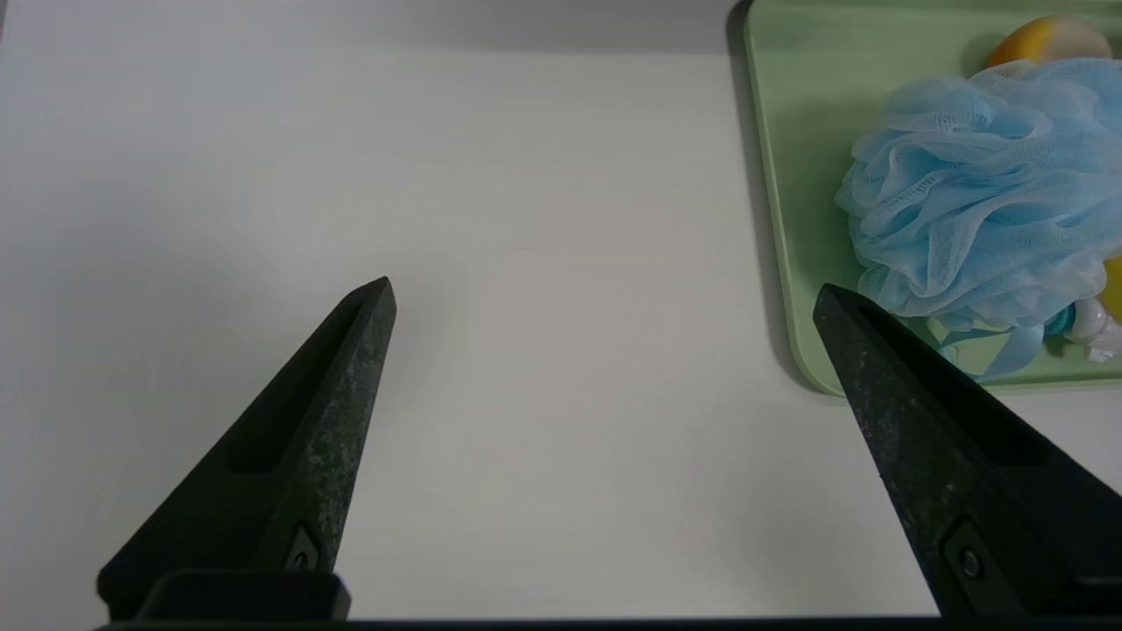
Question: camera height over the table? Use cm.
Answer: 30.1

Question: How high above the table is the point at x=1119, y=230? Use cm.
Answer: 11.0

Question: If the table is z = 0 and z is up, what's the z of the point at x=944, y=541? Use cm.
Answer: 22.0

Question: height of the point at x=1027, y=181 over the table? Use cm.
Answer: 10.5

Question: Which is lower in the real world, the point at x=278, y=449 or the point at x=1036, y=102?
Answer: point at x=1036, y=102

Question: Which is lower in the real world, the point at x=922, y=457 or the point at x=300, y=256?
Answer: point at x=300, y=256

